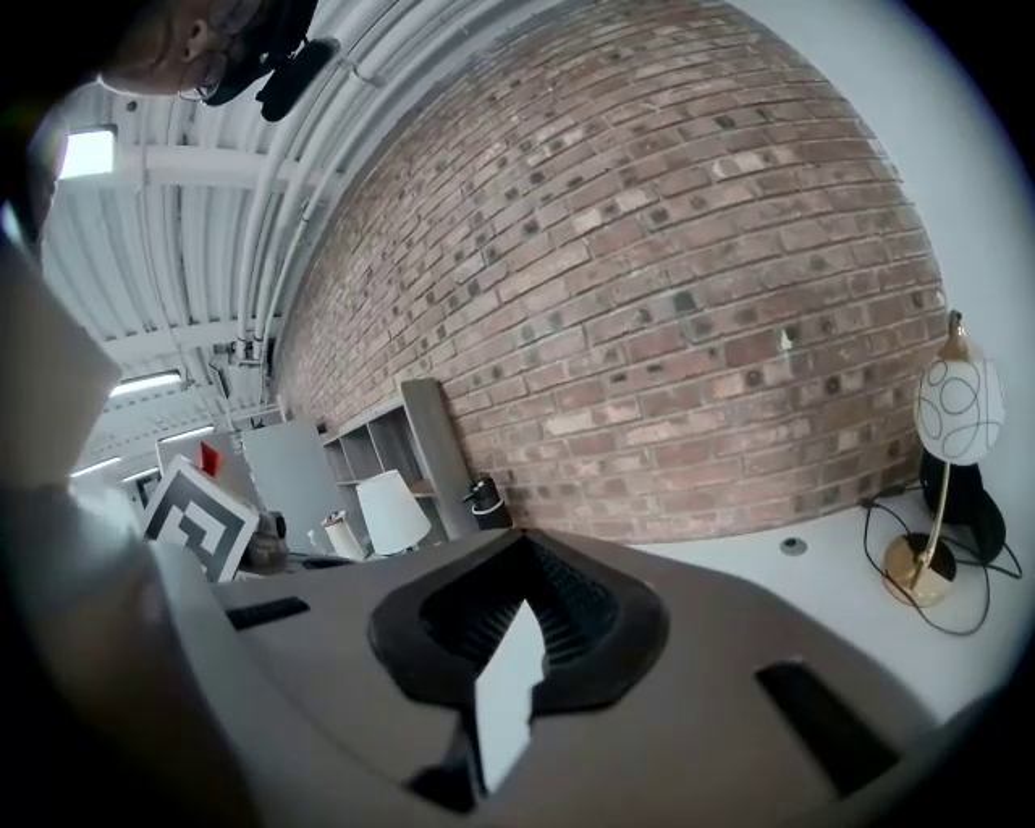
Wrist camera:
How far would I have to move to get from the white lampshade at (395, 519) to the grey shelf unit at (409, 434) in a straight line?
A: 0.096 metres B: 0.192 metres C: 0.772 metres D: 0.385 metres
D
